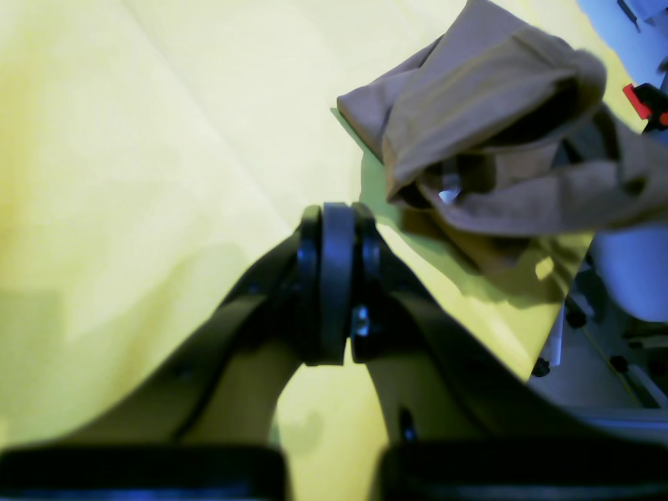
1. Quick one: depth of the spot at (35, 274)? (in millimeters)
138
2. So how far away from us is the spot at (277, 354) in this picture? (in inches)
3.5
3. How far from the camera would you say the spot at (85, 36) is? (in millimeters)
175
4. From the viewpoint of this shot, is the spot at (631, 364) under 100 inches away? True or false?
True
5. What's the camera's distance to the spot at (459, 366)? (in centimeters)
6.3
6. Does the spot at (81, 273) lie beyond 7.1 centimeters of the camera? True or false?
True
